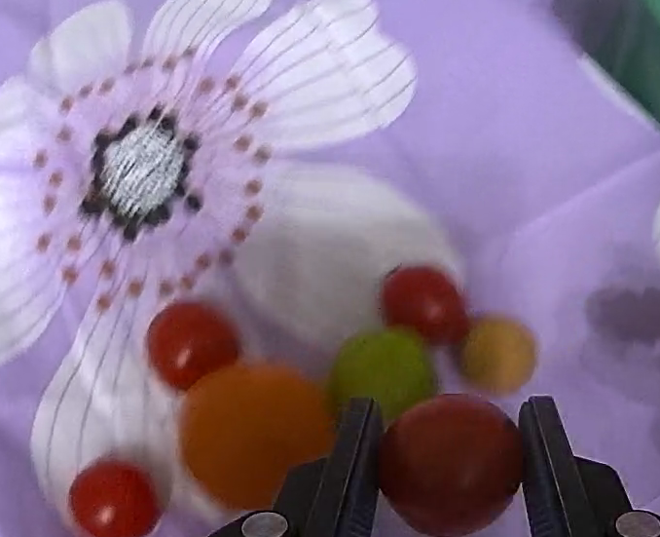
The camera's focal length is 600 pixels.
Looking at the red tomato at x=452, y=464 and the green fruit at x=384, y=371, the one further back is the green fruit.
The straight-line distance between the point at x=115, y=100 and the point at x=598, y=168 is 19.2 cm.
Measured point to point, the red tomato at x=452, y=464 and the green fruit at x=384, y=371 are 6.6 cm apart.
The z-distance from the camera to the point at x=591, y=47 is 27.7 cm.
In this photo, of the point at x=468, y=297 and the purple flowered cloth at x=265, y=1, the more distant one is the purple flowered cloth at x=265, y=1.
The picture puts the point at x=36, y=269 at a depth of 20.5 cm.
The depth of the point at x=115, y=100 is 22.3 cm.
